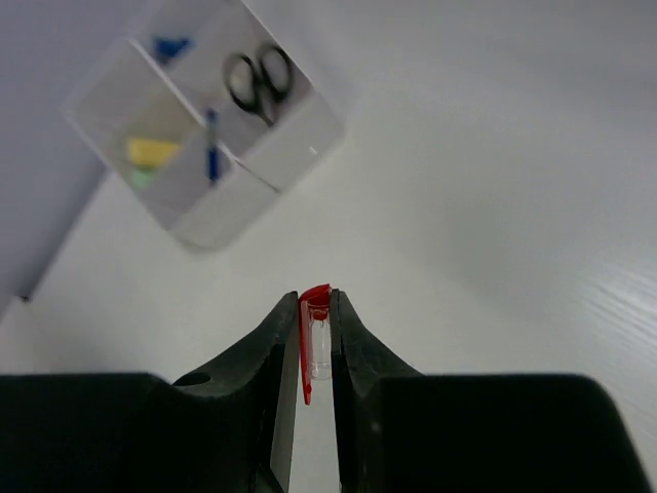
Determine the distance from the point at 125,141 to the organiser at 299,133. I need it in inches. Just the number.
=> 6.5
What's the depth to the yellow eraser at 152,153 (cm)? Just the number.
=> 36.4
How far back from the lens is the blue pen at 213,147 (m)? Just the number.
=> 0.349
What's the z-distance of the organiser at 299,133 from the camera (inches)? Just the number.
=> 14.1
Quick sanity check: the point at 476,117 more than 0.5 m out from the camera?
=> nope
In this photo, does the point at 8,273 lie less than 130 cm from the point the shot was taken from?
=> yep
